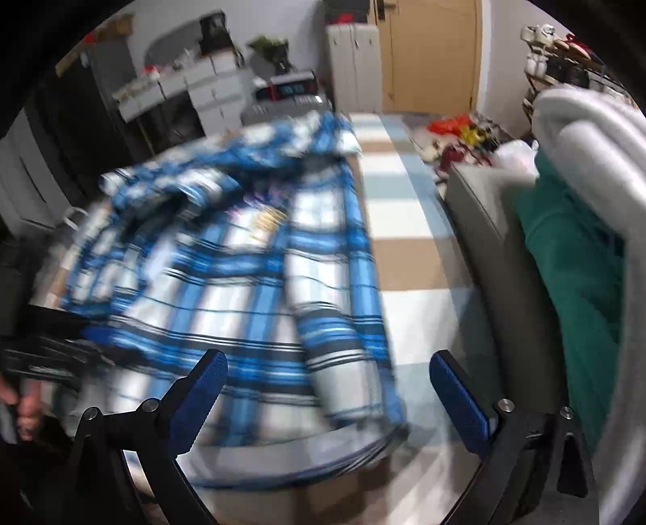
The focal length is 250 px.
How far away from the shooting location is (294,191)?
0.268 metres

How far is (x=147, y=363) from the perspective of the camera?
0.544 ft

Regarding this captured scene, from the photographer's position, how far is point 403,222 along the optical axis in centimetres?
23.5

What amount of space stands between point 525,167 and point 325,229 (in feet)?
3.164

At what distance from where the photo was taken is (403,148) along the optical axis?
345 millimetres

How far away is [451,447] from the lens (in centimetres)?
11.5

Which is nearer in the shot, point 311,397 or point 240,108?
point 311,397

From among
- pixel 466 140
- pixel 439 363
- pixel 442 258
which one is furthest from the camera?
pixel 466 140

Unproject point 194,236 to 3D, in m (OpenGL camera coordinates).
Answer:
(-0.152, 0.046, -0.255)

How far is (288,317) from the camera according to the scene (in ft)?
0.600

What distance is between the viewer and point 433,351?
0.511 feet

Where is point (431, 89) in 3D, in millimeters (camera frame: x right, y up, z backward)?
(790, 1431, -1382)

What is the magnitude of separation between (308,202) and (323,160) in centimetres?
6.5

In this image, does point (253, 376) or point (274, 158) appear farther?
point (274, 158)

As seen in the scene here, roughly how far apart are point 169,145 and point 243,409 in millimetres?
1974

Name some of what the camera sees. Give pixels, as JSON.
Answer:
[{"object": "tabletop", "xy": [246, 507]}]

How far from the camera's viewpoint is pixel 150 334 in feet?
0.602

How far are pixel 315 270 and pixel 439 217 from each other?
144 mm
